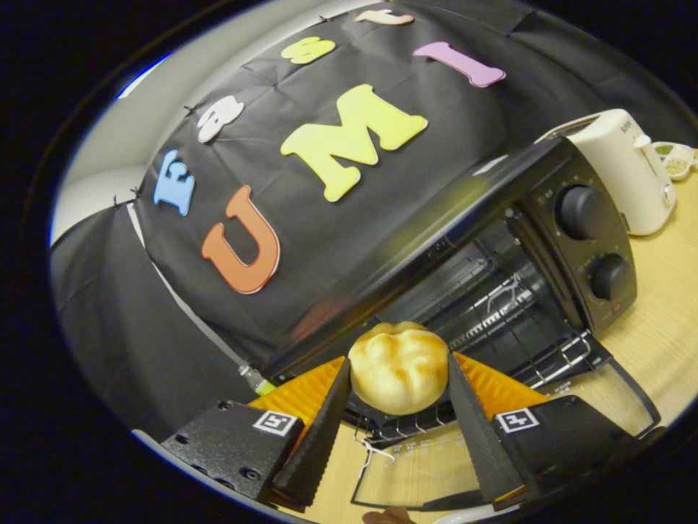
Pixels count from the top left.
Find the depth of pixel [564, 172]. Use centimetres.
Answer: Its depth is about 8.1 centimetres.
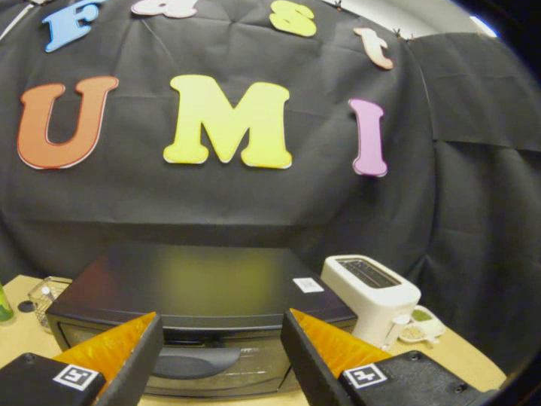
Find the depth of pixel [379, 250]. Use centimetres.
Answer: Its depth is about 84.1 centimetres.
